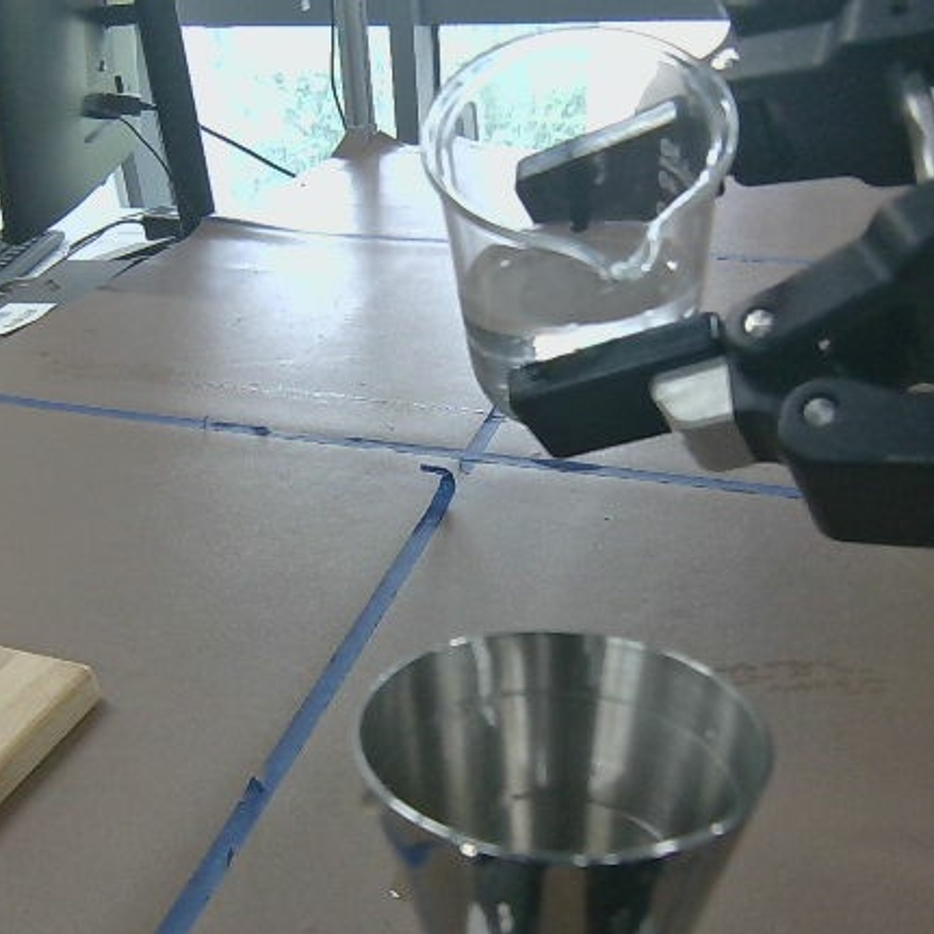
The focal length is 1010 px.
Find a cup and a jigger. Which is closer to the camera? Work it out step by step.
Cup: pixel (575, 217), depth: about 17.3 cm
Jigger: pixel (566, 802), depth: about 20.4 cm
Depths: 17.3 < 20.4
Closer to the camera: cup
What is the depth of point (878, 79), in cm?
17.8
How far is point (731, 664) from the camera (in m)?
0.422
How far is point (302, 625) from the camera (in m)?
0.455
